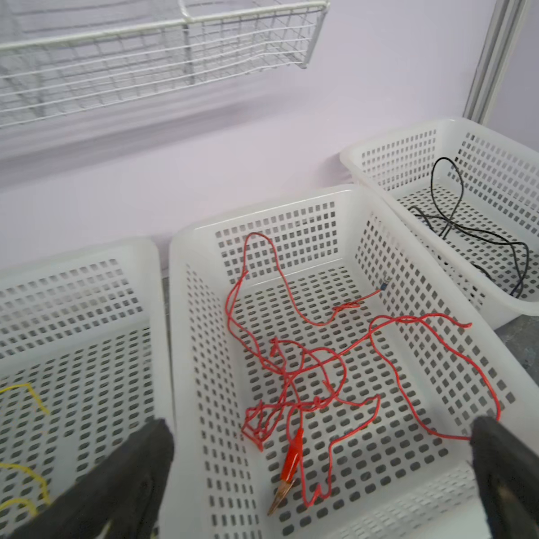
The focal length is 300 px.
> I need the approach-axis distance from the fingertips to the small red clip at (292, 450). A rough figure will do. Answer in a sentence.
Along the gripper's pointing direction, the small red clip at (292, 450) lies ahead of the fingertips by 12cm.
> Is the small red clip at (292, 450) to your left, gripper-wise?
Yep
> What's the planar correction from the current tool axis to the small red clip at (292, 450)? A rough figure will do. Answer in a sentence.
Aligning the claw with the small red clip at (292, 450) in gripper coordinates takes 2cm left and 19cm down.
